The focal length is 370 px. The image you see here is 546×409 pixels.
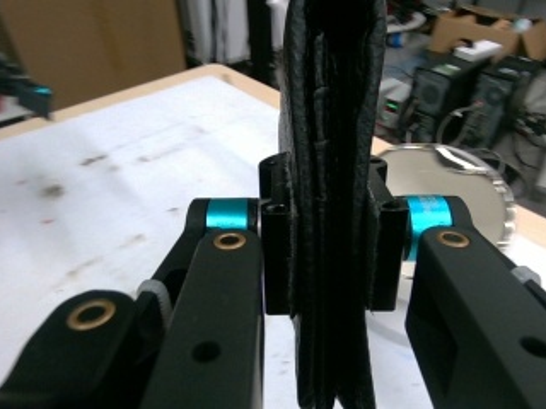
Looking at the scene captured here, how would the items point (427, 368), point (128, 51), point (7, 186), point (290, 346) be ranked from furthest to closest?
point (128, 51), point (7, 186), point (290, 346), point (427, 368)

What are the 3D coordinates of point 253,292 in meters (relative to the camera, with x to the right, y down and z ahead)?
(-0.003, 0.015, 0.062)

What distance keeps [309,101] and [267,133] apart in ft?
1.55

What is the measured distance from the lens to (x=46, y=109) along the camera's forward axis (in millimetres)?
361

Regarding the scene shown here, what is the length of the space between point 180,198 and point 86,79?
166.1 centimetres

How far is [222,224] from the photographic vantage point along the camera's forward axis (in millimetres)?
94

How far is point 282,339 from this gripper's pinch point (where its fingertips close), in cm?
21.5

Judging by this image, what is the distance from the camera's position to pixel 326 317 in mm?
93

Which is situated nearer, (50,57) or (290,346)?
(290,346)

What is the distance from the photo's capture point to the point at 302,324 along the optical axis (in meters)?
0.09

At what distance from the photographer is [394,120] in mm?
1686

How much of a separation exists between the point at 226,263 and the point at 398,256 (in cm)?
4.2

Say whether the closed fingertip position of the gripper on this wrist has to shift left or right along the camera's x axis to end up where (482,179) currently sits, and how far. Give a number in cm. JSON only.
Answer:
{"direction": "right", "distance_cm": 14.4}

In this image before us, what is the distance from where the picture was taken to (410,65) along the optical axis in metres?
2.37

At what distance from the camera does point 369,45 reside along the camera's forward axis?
7.6cm

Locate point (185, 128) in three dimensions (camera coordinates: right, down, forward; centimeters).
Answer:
(-13.1, -11.4, 56.5)

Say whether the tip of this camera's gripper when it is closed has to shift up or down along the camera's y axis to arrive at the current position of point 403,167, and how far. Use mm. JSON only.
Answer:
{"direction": "up", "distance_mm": 38}

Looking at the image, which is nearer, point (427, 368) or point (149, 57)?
point (427, 368)

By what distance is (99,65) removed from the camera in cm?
178.8

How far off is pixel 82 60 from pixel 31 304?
5.649 feet

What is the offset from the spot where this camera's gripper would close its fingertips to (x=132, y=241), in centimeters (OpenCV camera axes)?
(-15.9, 3.2, 27.9)

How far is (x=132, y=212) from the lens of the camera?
16.71 inches

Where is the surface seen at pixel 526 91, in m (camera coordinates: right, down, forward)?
(1.101, -0.493, 1.550)

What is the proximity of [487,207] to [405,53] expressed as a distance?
2.61 meters

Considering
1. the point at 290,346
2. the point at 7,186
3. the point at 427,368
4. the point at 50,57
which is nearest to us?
the point at 427,368

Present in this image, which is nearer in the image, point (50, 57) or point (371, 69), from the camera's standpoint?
point (371, 69)

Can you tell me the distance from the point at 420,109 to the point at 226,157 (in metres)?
1.28
